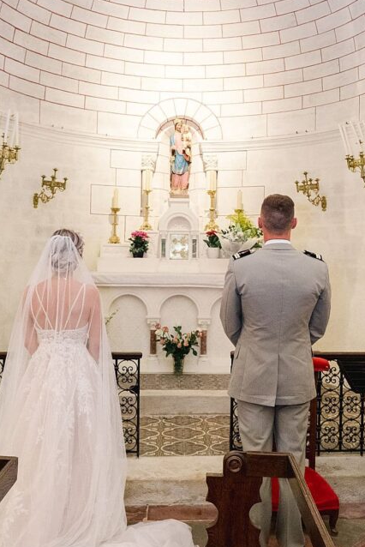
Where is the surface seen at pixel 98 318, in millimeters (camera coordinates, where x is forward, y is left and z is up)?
(3844, 540, -283)

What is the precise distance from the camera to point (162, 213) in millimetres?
9046

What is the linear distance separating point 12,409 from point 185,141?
228 inches

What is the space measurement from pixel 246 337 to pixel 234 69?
20.6ft

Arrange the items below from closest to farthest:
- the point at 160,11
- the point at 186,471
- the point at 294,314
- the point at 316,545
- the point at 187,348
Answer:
the point at 316,545 → the point at 294,314 → the point at 186,471 → the point at 187,348 → the point at 160,11

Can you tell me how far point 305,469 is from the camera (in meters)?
3.99

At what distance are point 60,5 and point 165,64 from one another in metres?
1.78

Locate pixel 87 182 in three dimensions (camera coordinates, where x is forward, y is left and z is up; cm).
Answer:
(846, 136, 132)

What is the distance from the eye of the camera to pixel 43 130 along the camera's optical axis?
7.81 m

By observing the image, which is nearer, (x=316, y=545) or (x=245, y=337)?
(x=316, y=545)

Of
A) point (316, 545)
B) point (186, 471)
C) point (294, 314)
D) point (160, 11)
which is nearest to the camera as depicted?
point (316, 545)

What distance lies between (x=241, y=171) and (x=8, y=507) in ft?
20.5

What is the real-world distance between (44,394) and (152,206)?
556 centimetres

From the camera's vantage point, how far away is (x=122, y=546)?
3.47 meters

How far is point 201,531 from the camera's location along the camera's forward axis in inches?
162

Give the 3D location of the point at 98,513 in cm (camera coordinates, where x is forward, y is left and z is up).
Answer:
(362, 49, -140)

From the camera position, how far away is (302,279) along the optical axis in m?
3.29

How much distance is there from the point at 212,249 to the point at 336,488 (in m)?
3.82

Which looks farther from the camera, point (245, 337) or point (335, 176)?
point (335, 176)

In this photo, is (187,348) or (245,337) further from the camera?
(187,348)

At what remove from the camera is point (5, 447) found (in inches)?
144

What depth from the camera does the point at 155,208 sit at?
8949 mm

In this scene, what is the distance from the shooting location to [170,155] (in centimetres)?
879
